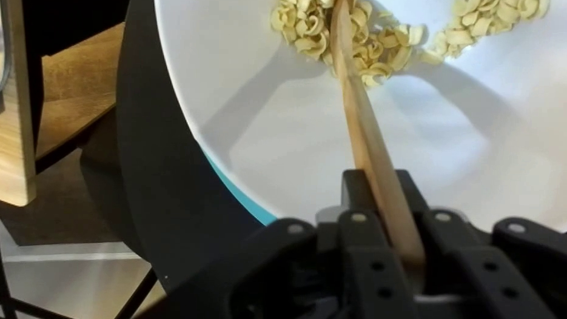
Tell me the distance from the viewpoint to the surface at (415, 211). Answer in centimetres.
13 centimetres or so.

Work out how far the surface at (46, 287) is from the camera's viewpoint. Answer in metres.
The surface at (46, 287) sits about 1.74 metres away.

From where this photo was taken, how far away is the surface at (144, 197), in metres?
It's 0.56 metres away.

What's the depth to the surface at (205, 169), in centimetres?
The depth is 51 centimetres.

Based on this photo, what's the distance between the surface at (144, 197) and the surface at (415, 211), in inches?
19 inches

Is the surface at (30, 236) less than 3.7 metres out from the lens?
Yep.

